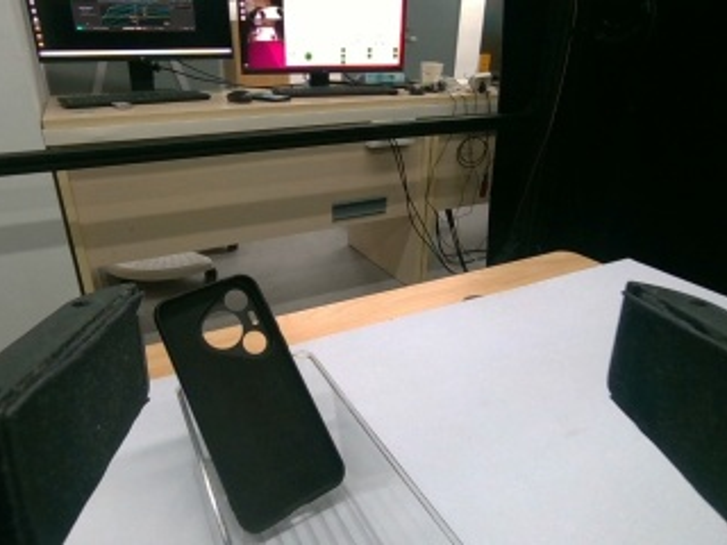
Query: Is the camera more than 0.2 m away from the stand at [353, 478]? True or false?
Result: True.
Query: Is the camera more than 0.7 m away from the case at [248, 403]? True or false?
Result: False.
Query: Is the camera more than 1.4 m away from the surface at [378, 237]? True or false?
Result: True.
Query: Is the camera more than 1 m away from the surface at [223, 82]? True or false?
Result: True.
